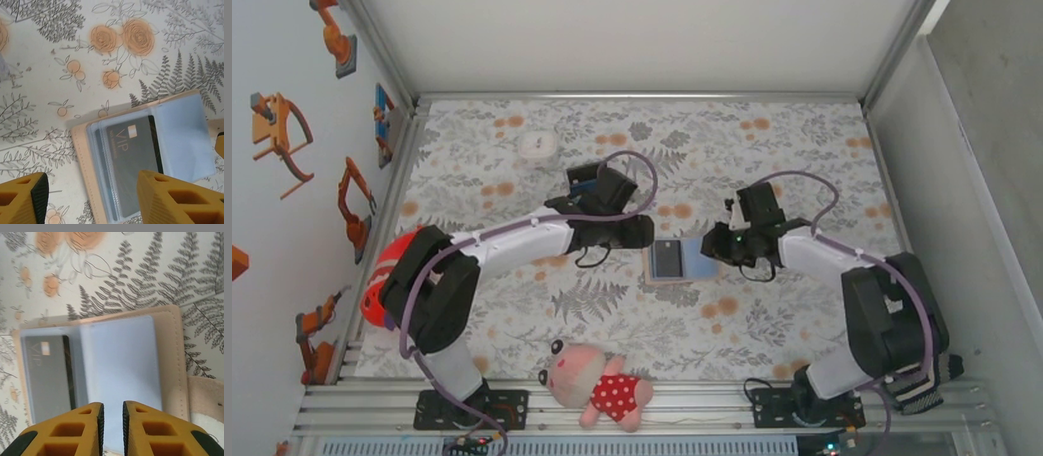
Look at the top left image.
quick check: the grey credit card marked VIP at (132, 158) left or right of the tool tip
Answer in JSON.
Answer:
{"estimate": "right"}
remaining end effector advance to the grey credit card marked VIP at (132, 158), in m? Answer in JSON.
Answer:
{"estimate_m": 0.067}
